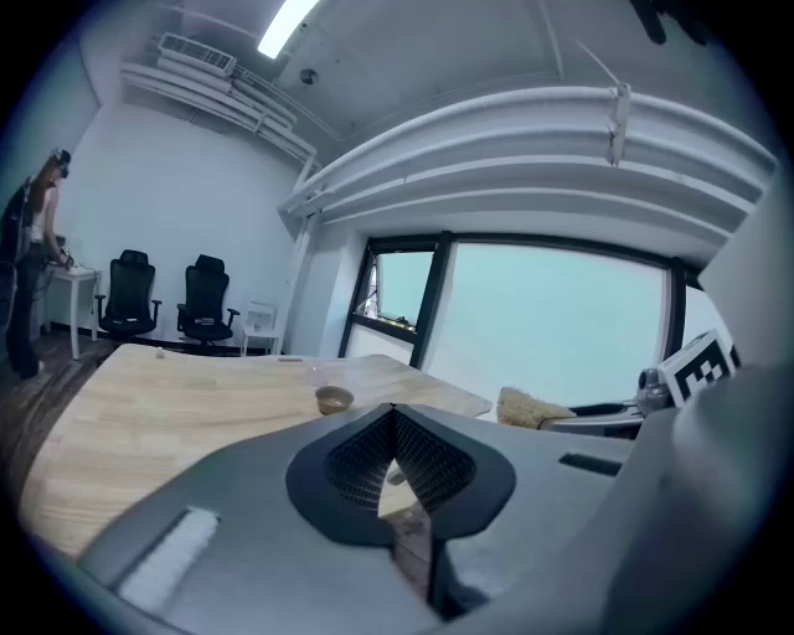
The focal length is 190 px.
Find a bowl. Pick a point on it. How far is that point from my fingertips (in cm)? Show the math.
Where the fingertips would meet: at (408, 400), depth ≈ 11.0 cm
Bowl: at (334, 399), depth ≈ 54.1 cm
Ahead = object depth - fingertip depth = 54.1 - 11.0 = 43.1 cm
Right of the fingertips ≈ -19.9 cm
Down from the fingertips ≈ 21.5 cm
Straight-line distance = √(ahead² + right² + down²) = √(43.1² + (-19.9)² + 21.5²) = 52.1 cm
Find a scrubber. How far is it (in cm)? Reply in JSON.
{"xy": [535, 404], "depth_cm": 15.7}
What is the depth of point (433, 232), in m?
1.538
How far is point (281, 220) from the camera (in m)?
2.144
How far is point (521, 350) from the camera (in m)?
1.083
